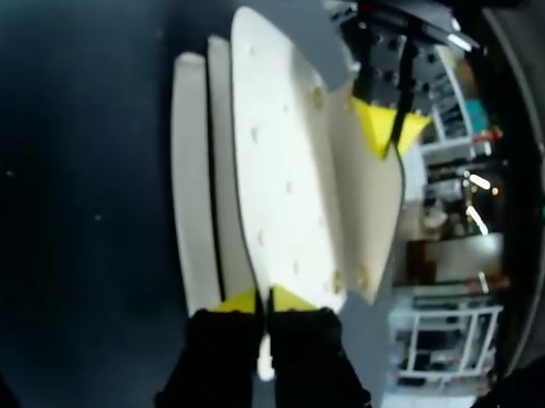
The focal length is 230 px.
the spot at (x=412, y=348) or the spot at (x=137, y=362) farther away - the spot at (x=412, y=348)
